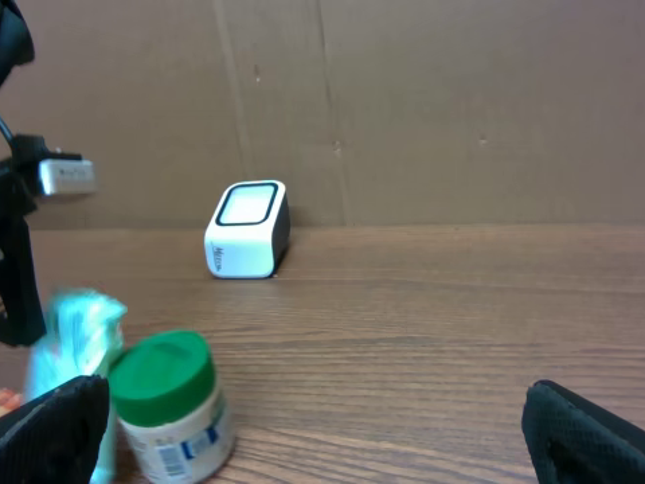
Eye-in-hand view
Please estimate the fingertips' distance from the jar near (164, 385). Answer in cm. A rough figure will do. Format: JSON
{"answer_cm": 20}
